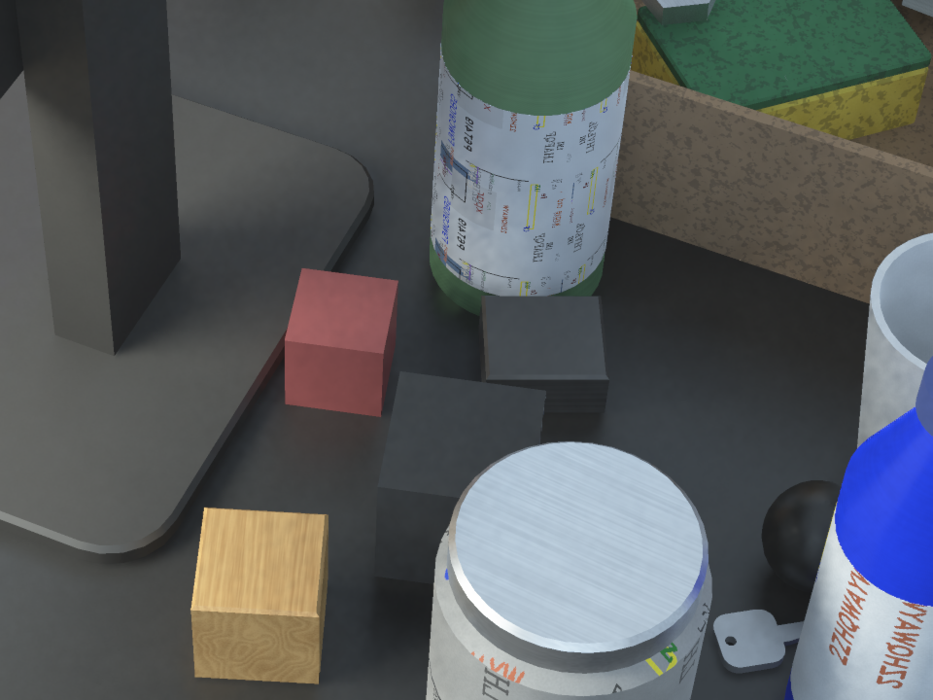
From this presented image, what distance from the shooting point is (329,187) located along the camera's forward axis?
97.1cm

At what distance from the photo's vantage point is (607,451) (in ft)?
2.503

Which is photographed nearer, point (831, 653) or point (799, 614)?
point (831, 653)

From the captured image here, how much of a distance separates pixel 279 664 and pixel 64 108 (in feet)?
0.658

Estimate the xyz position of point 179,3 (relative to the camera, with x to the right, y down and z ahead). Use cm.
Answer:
(-12.4, -15.0, 105.3)

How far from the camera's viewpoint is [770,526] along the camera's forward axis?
0.850 m

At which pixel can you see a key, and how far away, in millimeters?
(752, 640), 846 millimeters

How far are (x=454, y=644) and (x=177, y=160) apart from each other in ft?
1.010

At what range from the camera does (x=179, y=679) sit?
82.9 centimetres

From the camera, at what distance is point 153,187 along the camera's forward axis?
2.916ft

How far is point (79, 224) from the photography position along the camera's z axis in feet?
2.819

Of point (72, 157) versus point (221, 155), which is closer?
point (72, 157)

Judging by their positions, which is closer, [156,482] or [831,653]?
[831,653]

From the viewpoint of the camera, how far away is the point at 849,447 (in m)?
0.910

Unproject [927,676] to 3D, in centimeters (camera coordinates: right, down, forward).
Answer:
(14.5, 10.3, 76.5)

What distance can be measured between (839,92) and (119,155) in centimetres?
30.8

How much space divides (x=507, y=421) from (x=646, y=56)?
0.227m

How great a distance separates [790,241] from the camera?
3.121ft
